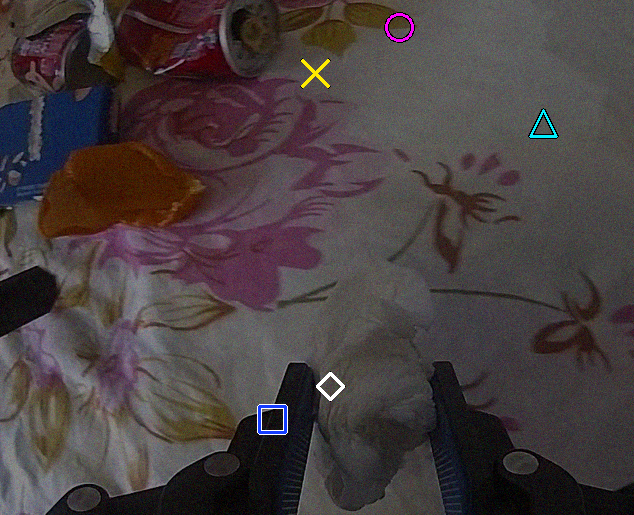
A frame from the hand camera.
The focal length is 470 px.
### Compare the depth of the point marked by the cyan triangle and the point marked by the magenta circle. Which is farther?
I think the point marked by the magenta circle.

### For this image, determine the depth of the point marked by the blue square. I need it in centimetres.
Maybe 9.4 cm.

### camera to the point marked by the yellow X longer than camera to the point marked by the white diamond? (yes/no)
Yes.

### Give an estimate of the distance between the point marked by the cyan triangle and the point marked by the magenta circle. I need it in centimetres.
approx 9.4 cm

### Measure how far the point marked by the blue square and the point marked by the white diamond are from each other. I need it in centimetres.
They're about 2.5 cm apart.

